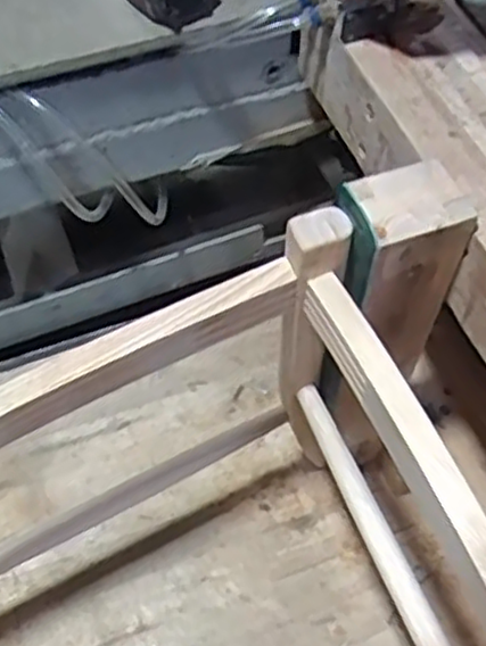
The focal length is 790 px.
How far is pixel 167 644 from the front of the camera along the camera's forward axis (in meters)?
0.838

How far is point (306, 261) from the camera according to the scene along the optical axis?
560mm

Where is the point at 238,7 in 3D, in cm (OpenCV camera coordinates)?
(-0.4, -29.1, 73.3)

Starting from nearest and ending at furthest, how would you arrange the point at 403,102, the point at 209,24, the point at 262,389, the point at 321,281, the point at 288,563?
the point at 321,281, the point at 403,102, the point at 209,24, the point at 288,563, the point at 262,389

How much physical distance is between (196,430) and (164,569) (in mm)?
172

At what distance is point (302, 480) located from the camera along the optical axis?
3.079 feet

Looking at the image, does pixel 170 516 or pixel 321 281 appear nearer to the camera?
pixel 321 281

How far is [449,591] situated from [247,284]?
0.491 metres

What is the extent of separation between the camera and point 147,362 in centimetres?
56.9

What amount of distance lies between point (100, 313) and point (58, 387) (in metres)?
0.506

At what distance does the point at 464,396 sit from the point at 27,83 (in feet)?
1.922

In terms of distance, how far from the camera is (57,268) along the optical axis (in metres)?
1.060

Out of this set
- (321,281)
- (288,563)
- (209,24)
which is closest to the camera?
(321,281)

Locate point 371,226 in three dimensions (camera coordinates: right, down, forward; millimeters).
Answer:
(90, -67, 549)

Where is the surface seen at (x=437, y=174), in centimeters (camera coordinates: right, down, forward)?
(14.3, -10.9, 57.8)

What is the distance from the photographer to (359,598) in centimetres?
86.2

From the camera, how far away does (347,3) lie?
0.669m

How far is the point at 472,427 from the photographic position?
91.0 centimetres

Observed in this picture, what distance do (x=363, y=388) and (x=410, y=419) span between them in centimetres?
4.4

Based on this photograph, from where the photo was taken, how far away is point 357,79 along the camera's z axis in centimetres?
67.6

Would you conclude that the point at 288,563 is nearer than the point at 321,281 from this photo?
No

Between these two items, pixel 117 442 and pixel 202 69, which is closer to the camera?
pixel 202 69

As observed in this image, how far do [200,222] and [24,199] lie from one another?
2.020ft
